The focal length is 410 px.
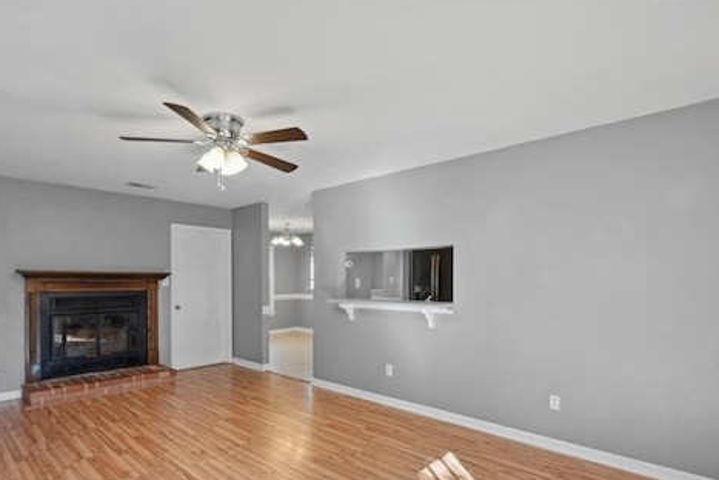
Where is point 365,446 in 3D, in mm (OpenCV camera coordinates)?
(45, 1712, 3247)

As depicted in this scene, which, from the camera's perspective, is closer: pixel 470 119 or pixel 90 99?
pixel 90 99

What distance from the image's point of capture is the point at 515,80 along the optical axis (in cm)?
255

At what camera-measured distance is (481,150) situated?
150 inches

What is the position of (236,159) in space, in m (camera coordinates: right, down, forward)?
(-0.83, -0.53, 2.76)

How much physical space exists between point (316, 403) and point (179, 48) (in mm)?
3608

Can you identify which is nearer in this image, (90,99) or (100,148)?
(90,99)

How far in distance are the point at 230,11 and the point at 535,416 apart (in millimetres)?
3534

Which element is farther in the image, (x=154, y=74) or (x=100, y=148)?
(x=100, y=148)

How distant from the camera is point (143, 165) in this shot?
412 centimetres

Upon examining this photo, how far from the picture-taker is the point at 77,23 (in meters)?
1.86

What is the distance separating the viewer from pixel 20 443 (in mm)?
3124

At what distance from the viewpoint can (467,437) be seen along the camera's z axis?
3.49 m

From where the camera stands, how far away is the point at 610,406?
3053 mm

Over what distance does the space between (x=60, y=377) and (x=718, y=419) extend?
6.23 meters

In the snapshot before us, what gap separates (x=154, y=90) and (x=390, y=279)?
3.34 meters

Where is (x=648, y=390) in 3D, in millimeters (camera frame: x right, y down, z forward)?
(2028, 1069, 2917)

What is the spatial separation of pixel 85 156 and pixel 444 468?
13.5 feet

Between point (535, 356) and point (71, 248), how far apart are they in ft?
17.5

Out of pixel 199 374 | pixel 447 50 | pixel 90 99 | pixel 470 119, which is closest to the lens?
pixel 447 50

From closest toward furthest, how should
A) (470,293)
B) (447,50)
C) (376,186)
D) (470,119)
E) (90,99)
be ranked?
(447,50), (90,99), (470,119), (470,293), (376,186)

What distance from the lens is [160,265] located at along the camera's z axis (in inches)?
226

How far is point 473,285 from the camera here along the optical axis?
3839 millimetres
